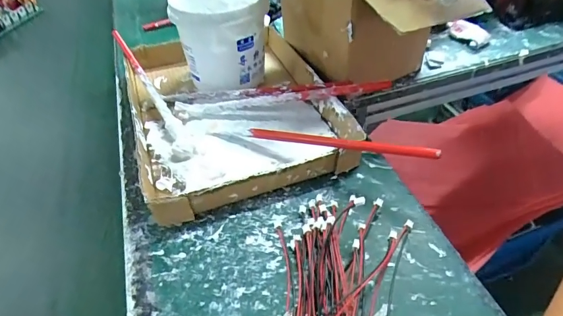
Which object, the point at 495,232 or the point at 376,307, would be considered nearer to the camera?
the point at 376,307

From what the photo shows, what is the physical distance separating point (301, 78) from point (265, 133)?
135 mm

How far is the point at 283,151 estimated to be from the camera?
1.394ft

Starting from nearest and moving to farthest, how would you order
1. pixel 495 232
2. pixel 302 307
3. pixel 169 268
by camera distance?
pixel 302 307, pixel 169 268, pixel 495 232

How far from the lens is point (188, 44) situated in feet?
1.589

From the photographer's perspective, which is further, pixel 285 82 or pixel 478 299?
pixel 285 82

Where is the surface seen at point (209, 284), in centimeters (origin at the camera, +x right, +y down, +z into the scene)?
(-6.2, 10.9, 32.7)

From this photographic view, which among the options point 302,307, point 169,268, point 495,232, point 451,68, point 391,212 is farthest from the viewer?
point 495,232

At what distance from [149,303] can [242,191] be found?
0.424ft

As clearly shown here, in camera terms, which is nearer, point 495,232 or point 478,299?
point 478,299

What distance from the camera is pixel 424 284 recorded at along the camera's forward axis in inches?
12.60

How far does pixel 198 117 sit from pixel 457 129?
0.852 m

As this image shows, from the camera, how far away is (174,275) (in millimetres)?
334

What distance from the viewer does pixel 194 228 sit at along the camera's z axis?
367 millimetres

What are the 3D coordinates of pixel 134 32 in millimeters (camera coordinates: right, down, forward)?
(-265, -226, 680)

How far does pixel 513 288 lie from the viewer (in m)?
1.068

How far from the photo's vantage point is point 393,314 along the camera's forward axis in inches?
11.90

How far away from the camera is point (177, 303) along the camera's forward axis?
0.316 m

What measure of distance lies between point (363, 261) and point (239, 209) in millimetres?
131

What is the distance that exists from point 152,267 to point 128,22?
1.774 ft

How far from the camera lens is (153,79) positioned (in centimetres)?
57.8

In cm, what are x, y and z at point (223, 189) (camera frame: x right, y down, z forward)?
(-5.6, 3.0, 36.5)

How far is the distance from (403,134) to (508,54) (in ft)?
1.710
